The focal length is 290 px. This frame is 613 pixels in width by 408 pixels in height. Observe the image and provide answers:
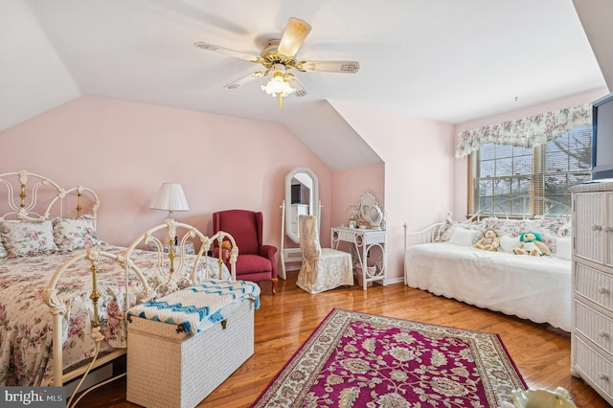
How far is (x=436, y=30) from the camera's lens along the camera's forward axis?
6.73ft

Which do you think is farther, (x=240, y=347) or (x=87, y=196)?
(x=87, y=196)

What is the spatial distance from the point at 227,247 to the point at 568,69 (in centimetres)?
364

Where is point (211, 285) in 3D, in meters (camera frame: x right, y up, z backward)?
(-0.70, -0.60, -2.12)

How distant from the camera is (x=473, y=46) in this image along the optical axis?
227 cm

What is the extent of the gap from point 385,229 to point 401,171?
850 millimetres

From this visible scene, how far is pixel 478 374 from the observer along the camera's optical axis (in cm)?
191

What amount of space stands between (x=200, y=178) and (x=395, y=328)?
3.03 meters

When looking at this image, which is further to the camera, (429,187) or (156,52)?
(429,187)

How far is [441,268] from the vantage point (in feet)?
11.6

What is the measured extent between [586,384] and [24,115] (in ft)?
17.2

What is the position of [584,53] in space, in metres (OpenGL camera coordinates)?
(2.26, 1.23, -2.35)

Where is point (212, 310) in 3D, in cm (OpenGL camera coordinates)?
(-55, -62, -168)

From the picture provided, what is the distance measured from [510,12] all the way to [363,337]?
2561 millimetres

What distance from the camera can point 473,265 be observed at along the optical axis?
320cm

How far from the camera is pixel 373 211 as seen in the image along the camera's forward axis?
13.5 feet

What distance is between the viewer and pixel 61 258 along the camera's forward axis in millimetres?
2502

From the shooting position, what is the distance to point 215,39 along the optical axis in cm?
220

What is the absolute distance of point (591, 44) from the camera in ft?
5.79

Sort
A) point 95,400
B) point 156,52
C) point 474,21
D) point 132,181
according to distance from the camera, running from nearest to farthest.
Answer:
1. point 95,400
2. point 474,21
3. point 156,52
4. point 132,181

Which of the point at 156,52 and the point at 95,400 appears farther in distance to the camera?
the point at 156,52

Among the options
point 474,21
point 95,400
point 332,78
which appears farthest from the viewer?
point 332,78

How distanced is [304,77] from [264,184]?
6.34 feet
